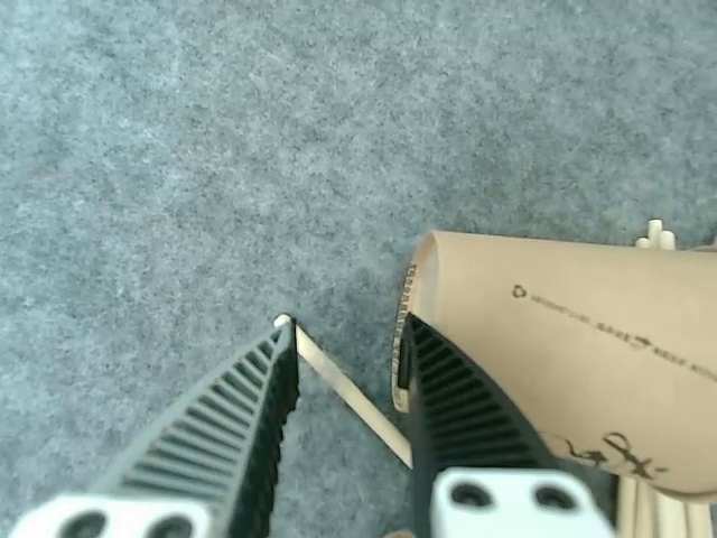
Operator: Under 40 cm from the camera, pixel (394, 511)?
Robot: Yes.
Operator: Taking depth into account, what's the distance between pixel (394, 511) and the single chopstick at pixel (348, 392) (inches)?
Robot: 1.6 in.
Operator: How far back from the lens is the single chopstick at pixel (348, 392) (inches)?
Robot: 6.3 in.
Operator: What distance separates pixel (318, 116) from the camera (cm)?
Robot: 16.9 cm.
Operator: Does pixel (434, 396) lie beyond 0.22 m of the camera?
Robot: No.
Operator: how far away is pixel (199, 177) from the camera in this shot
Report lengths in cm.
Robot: 16.0 cm.
